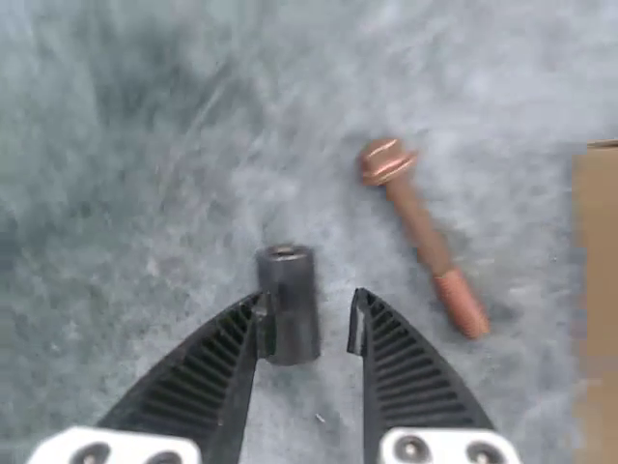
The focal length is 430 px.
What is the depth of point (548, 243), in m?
0.156
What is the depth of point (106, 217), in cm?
12.8
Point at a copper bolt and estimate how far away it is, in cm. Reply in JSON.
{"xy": [422, 235], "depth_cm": 13.8}
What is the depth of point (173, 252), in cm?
13.2
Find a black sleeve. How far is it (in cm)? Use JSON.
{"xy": [288, 303], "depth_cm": 12.7}
